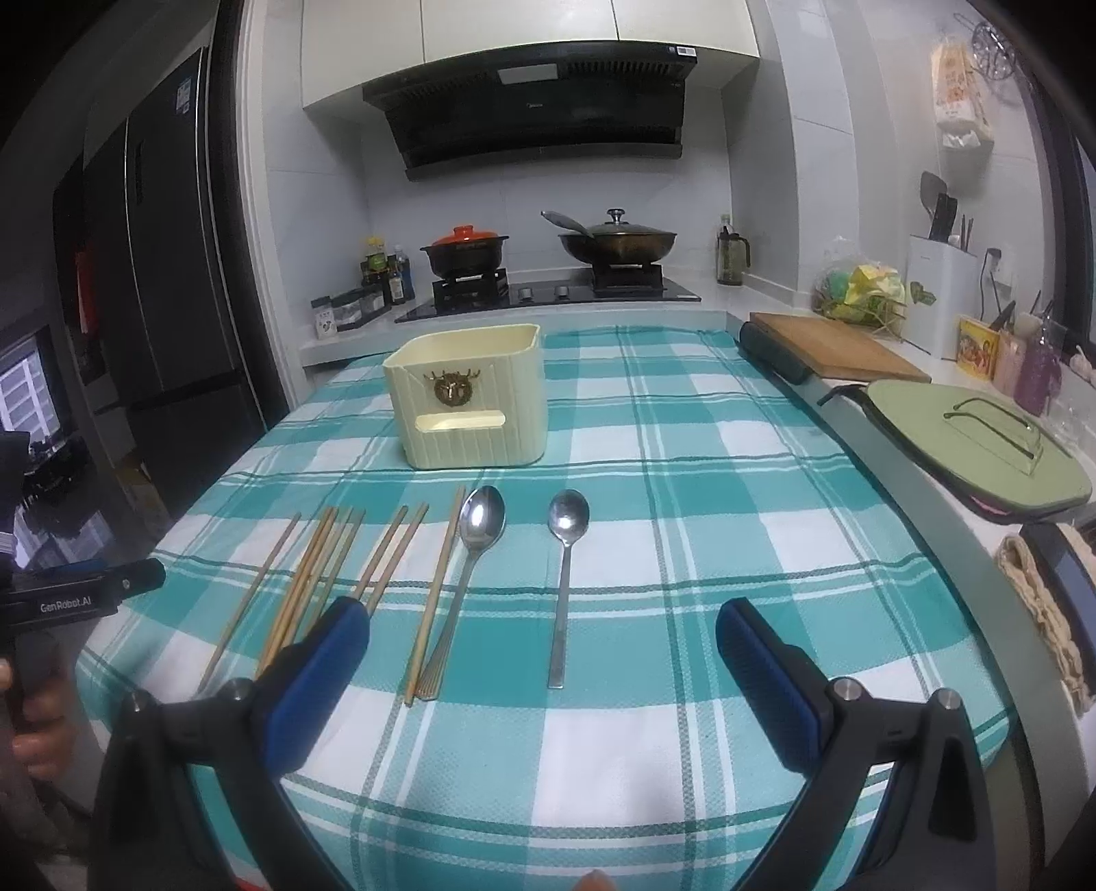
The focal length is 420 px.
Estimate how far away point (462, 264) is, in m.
1.014
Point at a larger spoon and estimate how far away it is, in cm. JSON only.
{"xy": [481, 521], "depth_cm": 34.9}
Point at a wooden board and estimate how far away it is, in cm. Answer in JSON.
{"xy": [831, 347], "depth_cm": 49.0}
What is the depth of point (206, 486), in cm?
112.2
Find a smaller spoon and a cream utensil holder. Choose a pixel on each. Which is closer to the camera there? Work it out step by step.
Smaller spoon: at (568, 512), depth ~ 34.8 cm
Cream utensil holder: at (470, 404), depth ~ 41.1 cm
Comparison: 34.8 < 41.1
Closer: smaller spoon
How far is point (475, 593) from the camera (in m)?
0.302
